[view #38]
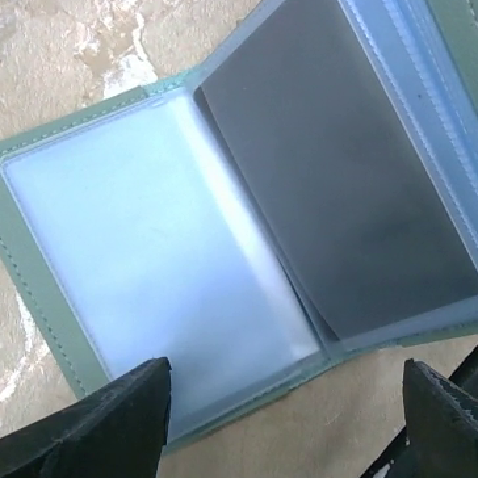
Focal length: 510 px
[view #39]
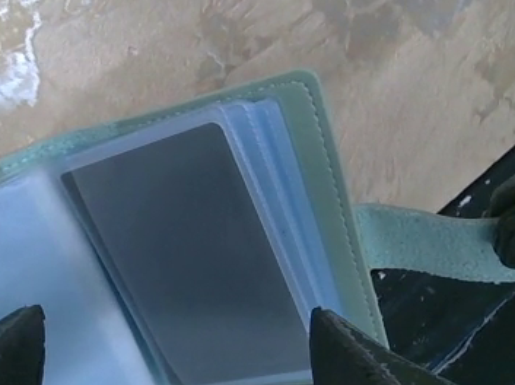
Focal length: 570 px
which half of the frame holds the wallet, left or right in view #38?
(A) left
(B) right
(B)
